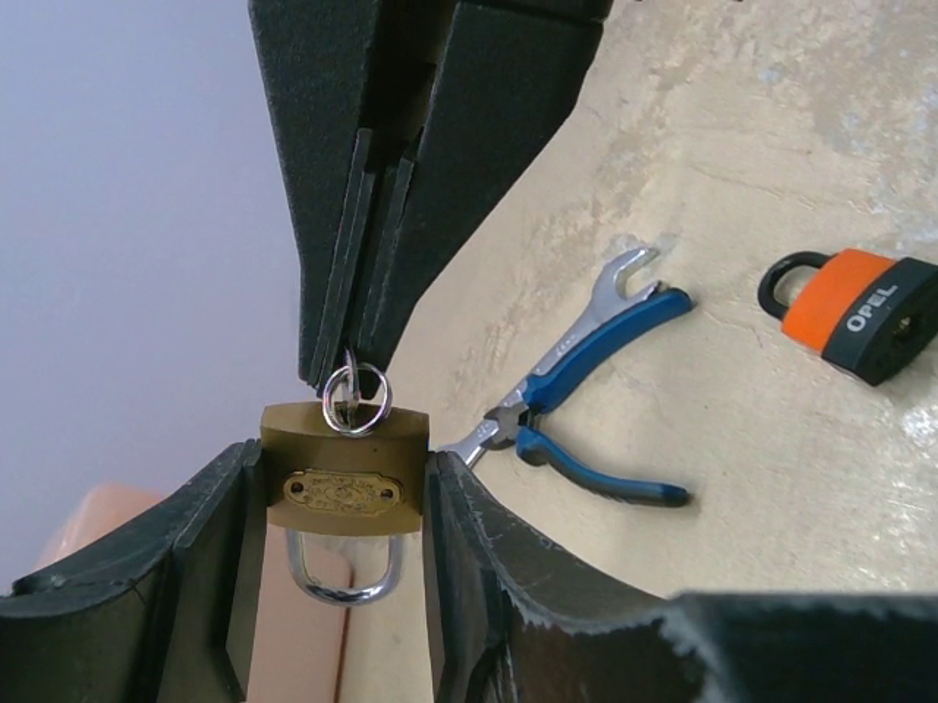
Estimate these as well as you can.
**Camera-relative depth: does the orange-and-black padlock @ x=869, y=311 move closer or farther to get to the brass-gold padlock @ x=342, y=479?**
Closer

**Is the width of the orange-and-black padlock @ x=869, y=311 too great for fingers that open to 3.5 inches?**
No

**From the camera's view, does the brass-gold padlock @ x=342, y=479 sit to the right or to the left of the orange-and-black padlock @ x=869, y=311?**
Left

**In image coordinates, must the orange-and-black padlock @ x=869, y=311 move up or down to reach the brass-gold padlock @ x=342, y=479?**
Down

